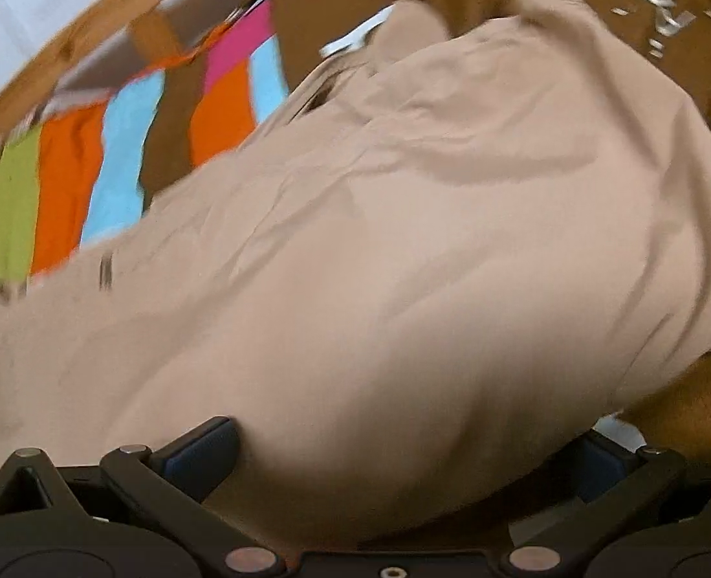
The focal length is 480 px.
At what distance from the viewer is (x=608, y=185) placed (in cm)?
14.2

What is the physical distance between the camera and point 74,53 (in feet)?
1.631

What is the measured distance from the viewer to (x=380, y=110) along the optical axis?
22.3 centimetres

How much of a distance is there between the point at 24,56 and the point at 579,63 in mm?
748

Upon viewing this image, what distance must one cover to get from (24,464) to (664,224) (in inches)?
6.84

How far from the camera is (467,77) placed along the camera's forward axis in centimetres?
19.7

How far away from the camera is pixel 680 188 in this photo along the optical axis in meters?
0.124

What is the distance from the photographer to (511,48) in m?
0.188

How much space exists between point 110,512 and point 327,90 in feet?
0.846

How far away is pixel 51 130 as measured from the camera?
480mm

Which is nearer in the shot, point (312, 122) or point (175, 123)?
point (312, 122)

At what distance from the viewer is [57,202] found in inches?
18.06

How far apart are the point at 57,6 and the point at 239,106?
1.474 feet

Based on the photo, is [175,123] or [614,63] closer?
[614,63]

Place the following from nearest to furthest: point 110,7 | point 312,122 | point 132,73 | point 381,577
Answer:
1. point 381,577
2. point 312,122
3. point 110,7
4. point 132,73

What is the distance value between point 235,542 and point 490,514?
0.091m

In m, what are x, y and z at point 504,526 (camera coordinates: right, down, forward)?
(0.041, 0.067, 0.120)

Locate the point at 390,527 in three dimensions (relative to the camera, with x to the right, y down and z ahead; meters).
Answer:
(0.009, 0.067, 0.125)

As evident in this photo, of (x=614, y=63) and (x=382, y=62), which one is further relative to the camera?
(x=382, y=62)

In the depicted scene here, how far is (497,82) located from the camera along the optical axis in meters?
0.189

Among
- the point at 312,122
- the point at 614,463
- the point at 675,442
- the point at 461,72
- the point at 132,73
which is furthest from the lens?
the point at 132,73

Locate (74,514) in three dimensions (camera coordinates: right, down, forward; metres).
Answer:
(-0.045, 0.034, 0.060)

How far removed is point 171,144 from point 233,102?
0.071 m
